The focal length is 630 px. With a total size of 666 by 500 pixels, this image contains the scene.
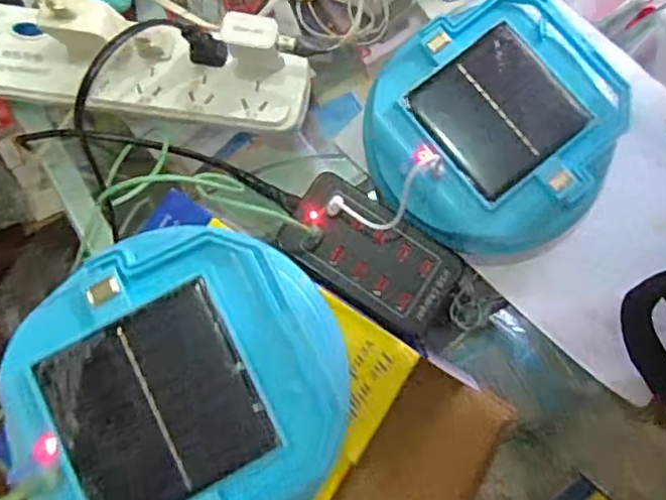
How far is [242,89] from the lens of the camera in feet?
1.503

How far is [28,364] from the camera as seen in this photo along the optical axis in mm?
330

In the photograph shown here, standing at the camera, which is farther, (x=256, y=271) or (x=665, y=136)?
(x=665, y=136)

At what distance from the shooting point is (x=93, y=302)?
0.330m

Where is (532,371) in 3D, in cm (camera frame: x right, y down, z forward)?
(19.0, 11.3, 59.9)

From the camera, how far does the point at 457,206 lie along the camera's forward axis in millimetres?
408

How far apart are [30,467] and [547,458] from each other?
1.536 feet

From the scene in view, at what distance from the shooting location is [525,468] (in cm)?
62.5

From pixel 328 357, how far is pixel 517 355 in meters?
0.342

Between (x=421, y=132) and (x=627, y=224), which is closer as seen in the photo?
(x=421, y=132)

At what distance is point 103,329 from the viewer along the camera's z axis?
32.5 centimetres

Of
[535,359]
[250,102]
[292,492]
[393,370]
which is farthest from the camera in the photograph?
[535,359]

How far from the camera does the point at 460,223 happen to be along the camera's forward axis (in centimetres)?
40.8

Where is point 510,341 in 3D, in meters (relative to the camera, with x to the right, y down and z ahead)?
(0.178, 0.089, 0.629)

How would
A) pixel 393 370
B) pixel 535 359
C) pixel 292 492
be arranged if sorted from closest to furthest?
pixel 292 492, pixel 393 370, pixel 535 359

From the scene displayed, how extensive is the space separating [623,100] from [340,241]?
21.4 centimetres

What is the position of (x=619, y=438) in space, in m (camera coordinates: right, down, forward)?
(0.283, 0.183, 0.624)

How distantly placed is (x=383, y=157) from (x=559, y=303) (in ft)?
0.579

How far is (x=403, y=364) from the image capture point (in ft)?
1.273

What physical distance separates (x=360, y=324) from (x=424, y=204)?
0.091 m

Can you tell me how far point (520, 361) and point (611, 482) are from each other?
14.0 cm

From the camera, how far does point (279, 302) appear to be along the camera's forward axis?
1.094 feet

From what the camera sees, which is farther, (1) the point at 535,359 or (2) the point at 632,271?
(1) the point at 535,359
